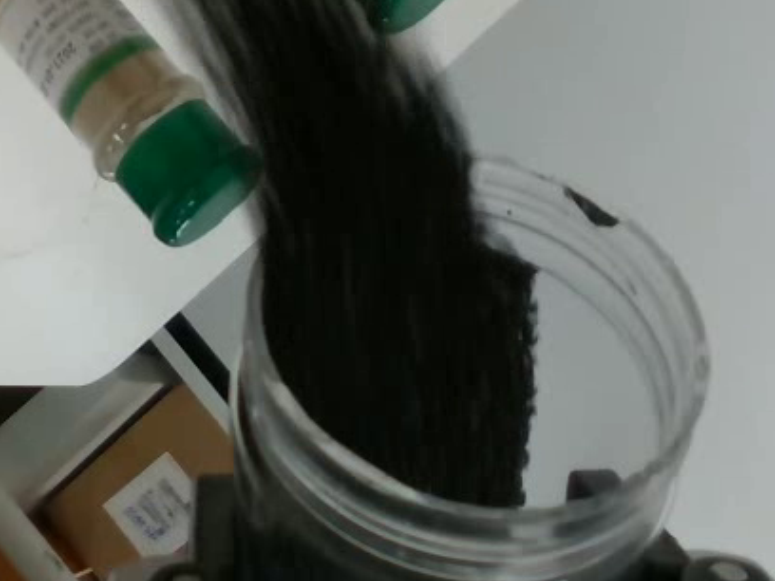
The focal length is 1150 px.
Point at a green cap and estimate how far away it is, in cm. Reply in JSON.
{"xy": [185, 171], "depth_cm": 30.1}
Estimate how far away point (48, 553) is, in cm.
108.4
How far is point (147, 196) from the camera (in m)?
0.308
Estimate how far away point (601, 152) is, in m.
0.789
